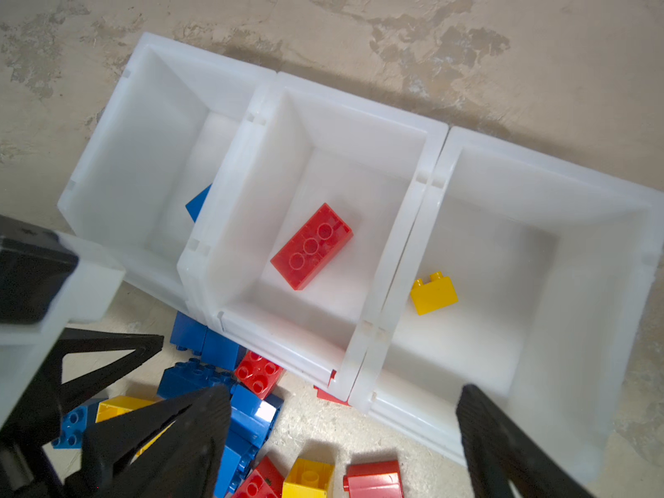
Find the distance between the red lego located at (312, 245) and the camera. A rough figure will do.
about 231 millimeters
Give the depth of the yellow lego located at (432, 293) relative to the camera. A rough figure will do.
about 211 millimeters
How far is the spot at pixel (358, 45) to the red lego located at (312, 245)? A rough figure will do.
about 196 millimeters
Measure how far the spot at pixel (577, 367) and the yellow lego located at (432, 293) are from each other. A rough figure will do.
about 90 millimeters
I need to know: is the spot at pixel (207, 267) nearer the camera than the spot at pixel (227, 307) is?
yes
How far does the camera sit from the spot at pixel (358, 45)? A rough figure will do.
about 275 millimeters
